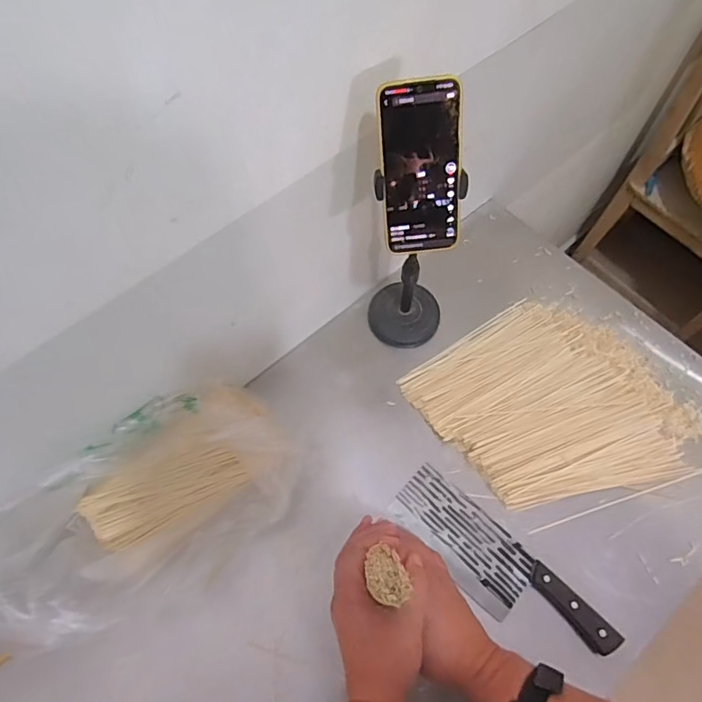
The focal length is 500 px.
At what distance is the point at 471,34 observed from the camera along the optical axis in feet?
1.818

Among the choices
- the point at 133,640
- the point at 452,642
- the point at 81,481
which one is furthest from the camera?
the point at 133,640

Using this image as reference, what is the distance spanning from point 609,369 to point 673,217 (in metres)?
0.820

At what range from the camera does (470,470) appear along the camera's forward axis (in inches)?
27.28

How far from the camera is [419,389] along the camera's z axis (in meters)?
0.742

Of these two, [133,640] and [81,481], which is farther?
[133,640]

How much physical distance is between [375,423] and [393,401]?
43 millimetres

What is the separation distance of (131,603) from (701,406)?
31.31 inches

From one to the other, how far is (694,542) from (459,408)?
344 mm

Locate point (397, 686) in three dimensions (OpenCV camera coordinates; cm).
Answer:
(3.8, 27.5, 40.9)

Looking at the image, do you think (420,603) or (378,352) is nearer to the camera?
(420,603)

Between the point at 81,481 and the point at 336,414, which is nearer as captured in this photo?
the point at 81,481

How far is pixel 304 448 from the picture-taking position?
0.696m

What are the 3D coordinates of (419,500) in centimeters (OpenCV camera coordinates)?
(9.3, 20.2, 67.8)

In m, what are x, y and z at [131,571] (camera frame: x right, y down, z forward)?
(-0.236, 0.238, 0.539)

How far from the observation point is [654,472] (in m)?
0.688

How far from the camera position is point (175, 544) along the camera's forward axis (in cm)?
57.8

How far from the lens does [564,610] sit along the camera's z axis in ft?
2.013

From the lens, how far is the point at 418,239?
52.8cm

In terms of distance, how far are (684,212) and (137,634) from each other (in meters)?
1.485

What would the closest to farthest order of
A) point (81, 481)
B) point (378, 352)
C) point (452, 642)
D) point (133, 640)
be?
1. point (452, 642)
2. point (81, 481)
3. point (133, 640)
4. point (378, 352)

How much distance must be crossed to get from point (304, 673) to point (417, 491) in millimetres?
257

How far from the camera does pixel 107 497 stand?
2.157ft
